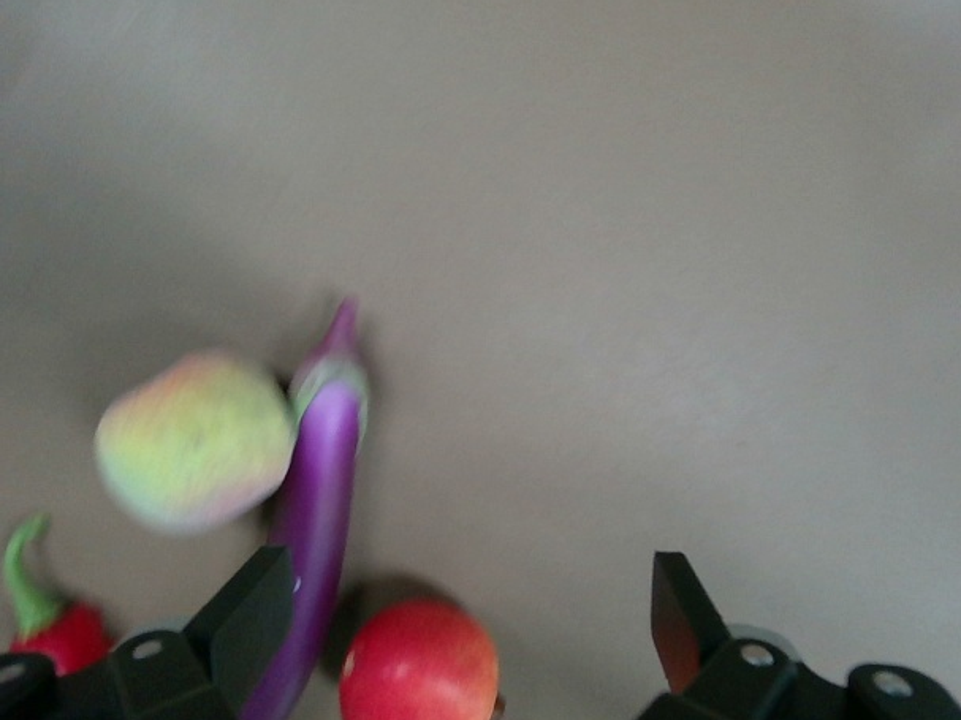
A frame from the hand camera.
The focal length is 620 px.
Seen from in front of a backlit sign showing this photo, does the red chili pepper located at 60,629 appear to the right or left of the purple eggplant?
left
If a strip of tape covers one side edge of the picture far enough to hide the purple eggplant but not the red chili pepper located at 60,629, which edge is it on: right or left?
right
Suppose the yellow-green fruit located at 195,443 gets bumped leftward in the photo. Does that move it toward the centre?
no
Is the yellow-green fruit located at 195,443 in the direction the gripper goes when it moves right in the camera image?
no
